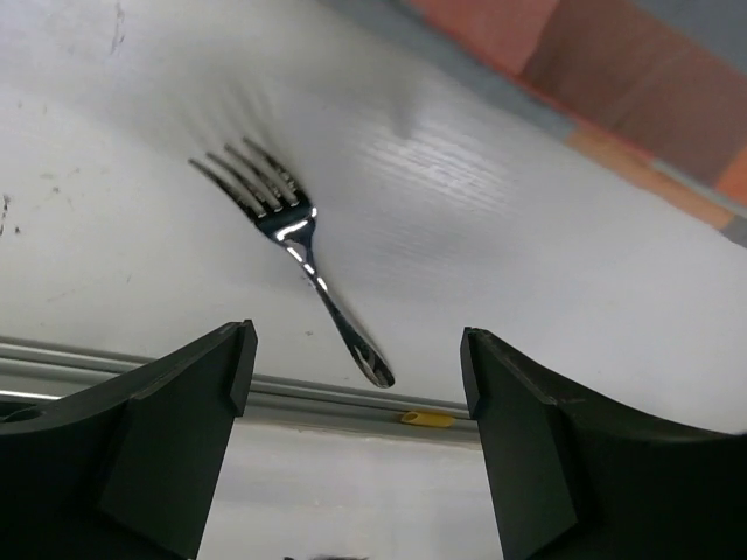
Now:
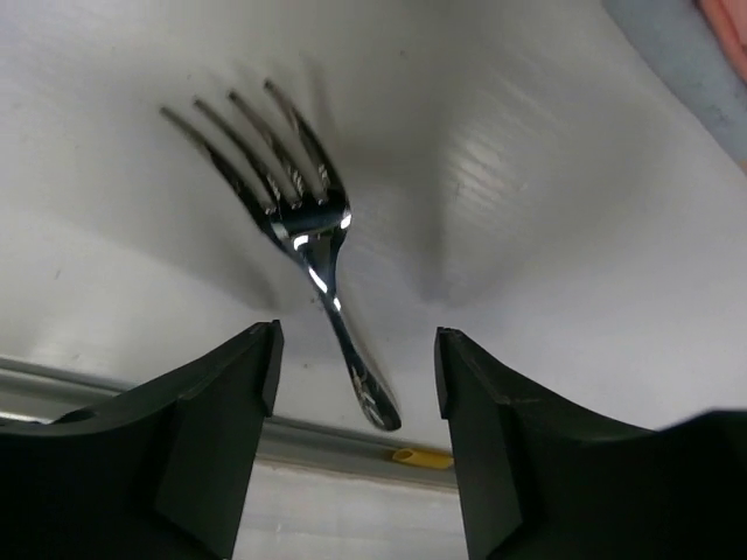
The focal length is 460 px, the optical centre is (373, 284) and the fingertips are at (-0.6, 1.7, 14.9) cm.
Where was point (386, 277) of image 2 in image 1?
[351, 253]
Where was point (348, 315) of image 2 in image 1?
[332, 288]
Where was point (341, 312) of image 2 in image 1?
[326, 288]
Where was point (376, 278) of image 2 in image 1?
[344, 255]
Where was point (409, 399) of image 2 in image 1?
[396, 357]
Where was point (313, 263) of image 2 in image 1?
[296, 248]
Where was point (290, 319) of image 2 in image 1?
[289, 295]
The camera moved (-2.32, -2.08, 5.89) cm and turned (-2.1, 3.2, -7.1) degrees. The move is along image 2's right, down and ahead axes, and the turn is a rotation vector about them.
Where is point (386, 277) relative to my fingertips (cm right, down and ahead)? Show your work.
In image 1: (351, 253)
Lens distortion: small
Corrected for the turn = (351, 253) rotated by (2.1, -3.2, 7.1) degrees = (330, 232)
Parallax in x = 330 - 386 = -56 px
Pixels from centre = 330 - 373 = -43 px
Depth = (focal length * move right - pixels from centre * move ahead) / parallax = (460 * (-2.32) - (-43) * 5.89) / (-56) = (-1067.2 - (-253.27)) / (-56) = -813.93 / (-56) = 14.5 cm
Right of the camera = (x - centre x) * depth / focal length = (386 - 373) * 14.5 / 460 = 0.4 cm
Down from the camera = (y - centre y) * depth / focal length = (277 - 284) * 14.5 / 460 = -0.2 cm
Offset = (right, down, depth) - fingertips = (0.4, -0.2, 14.5) - (-0.6, 1.7, 14.9) = (1.0, -1.9, -0.4) cm
Would the fingertips close on that exact spot? maybe
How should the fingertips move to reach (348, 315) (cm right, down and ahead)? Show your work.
In image 1: (332, 288)
Lens distortion: small
Corrected for the turn = (332, 288) rotated by (2.1, -3.2, 7.1) degrees = (307, 264)
Parallax in y = 264 - 315 = -51 px
Pixels from centre = 264 - 284 = -20 px
Depth = (focal length * move down - pixels from centre * move ahead) / parallax = (460 * (-2.08) - (-20) * 5.89) / (-51) = (-956.8 - (-117.8)) / (-51) = -839 / (-51) = 16.5 cm
Right of the camera = (x - centre x) * depth / focal length = (348 - 373) * 16.5 / 460 = -0.9 cm
Down from the camera = (y - centre y) * depth / focal length = (315 - 284) * 16.5 / 460 = 1.1 cm
Offset = (right, down, depth) - fingertips = (-0.9, 1.1, 16.5) - (-0.6, 1.7, 14.9) = (-0.3, -0.6, 1.6) cm
Would the fingertips close on that exact spot? maybe
